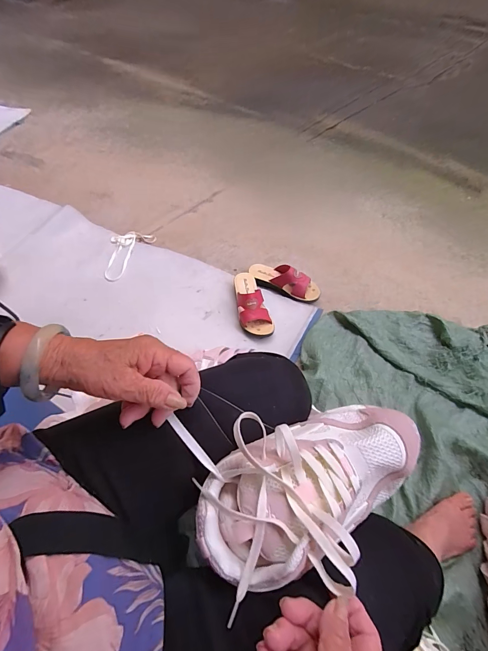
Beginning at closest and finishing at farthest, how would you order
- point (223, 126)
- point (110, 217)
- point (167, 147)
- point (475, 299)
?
point (475, 299) < point (110, 217) < point (167, 147) < point (223, 126)

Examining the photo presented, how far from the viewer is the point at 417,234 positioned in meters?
1.176

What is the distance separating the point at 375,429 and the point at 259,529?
0.457 ft

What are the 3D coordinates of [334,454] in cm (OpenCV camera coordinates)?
(8.3, 11.7, 29.6)

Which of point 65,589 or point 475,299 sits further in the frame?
point 475,299

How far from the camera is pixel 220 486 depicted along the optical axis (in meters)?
0.310

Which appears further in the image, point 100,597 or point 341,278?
point 341,278

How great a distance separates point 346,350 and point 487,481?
398 millimetres

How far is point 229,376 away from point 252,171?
4.373ft

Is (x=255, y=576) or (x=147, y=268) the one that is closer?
(x=255, y=576)

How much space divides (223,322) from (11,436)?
632 millimetres

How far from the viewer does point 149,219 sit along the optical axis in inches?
48.04

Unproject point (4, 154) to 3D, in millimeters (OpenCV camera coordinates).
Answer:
(-1104, -790, 1492)

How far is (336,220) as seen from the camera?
48.42 inches

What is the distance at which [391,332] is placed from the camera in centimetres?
88.5

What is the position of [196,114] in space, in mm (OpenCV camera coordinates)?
(-276, -1219, 1867)

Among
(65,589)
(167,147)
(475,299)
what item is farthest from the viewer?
(167,147)

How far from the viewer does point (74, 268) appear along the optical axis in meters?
1.058

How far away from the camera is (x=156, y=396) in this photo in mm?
277

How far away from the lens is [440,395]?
78.4 cm

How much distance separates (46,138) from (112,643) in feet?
6.502

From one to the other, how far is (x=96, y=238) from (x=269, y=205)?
0.659 m

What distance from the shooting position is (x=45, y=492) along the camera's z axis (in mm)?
260
